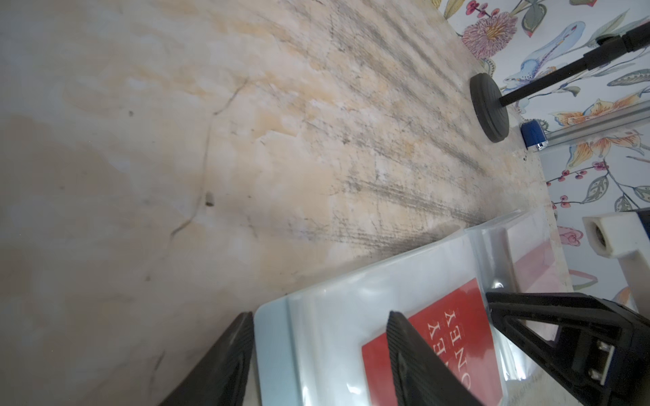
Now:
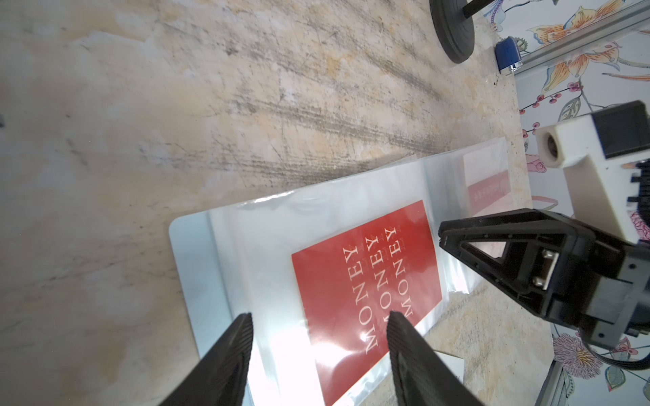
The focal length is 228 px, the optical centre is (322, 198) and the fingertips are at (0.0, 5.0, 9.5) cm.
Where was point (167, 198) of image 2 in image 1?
[304, 267]
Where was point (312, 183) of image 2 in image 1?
[390, 257]
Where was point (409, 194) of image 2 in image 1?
[463, 272]
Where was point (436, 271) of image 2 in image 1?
[494, 358]
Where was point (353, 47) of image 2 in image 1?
[422, 133]
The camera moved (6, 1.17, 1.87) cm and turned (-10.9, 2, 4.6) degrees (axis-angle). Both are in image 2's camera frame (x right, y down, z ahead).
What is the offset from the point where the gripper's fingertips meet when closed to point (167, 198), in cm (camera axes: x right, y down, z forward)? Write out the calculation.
Match in image 1: (304, 267)
Lens distortion: small
Corrected for the turn = (304, 267) rotated by (10.9, -2, -4.6) degrees = (300, 223)
Shift in x = 300 - 167 = 133 px
Pixels from centre = 300 - 322 = -22 px
Depth = (focal length · move right - pixels from centre · move ahead) / shift = (228 · 6 - (-22) · 1.87) / 133 = (1368 - (-41.14)) / 133 = 1409.14 / 133 = 10.6 cm
Right of the camera = (x - centre x) · depth / focal length = (167 - 322) · 10.6 / 228 = -7.2 cm
Down from the camera = (y - centre y) · depth / focal length = (198 - 198) · 10.6 / 228 = 0.0 cm
Offset = (right, down, depth) - fingertips = (-7.2, 0.0, 10.6) - (0.0, 5.0, 9.5) = (-7.2, -5.0, 1.1) cm
Between the fingers? no
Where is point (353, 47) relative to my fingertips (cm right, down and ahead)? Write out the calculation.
Match in image 1: (422, 133)
Lens distortion: small
Corrected for the turn = (422, 133) rotated by (10.9, -2, -4.6) degrees = (413, 76)
Shift in x = 413 - 353 = 60 px
Pixels from centre = 413 - 322 = 91 px
Depth = (focal length · move right - pixels from centre · move ahead) / shift = (228 · 6 - 91 · 1.87) / 60 = (1368 - 170.17) / 60 = 1197.83 / 60 = 20.0 cm
Right of the camera ≈ 2.7 cm
Down from the camera ≈ -12.4 cm
Offset = (right, down, depth) - fingertips = (2.7, -12.4, 20.0) - (0.0, 5.0, 9.5) = (2.7, -17.4, 10.5) cm
Between the fingers? no
